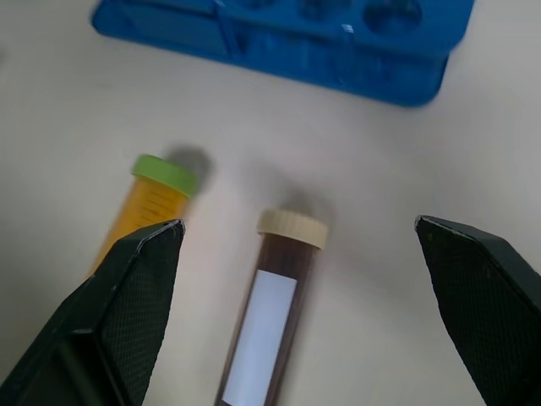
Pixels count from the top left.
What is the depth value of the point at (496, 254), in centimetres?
I'd say 6.9cm.

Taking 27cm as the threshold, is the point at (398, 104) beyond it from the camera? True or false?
False.

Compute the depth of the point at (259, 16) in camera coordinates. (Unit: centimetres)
About 17.0cm.

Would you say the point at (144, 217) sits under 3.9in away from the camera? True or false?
False.

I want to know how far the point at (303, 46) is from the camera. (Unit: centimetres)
18.6cm.

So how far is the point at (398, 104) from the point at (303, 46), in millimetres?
Roughly 63mm.

